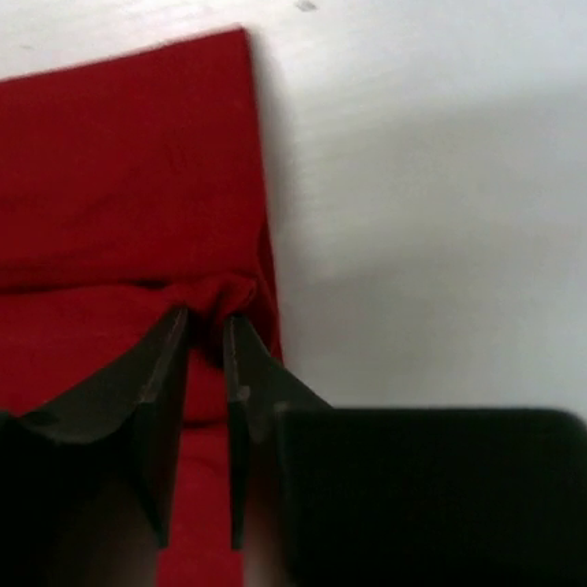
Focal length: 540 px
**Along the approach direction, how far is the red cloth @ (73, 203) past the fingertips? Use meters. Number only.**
0.043

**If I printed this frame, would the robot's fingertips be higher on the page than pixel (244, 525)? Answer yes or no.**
Yes.

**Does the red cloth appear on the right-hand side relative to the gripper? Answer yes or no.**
No.

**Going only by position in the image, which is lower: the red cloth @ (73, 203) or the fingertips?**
The fingertips.

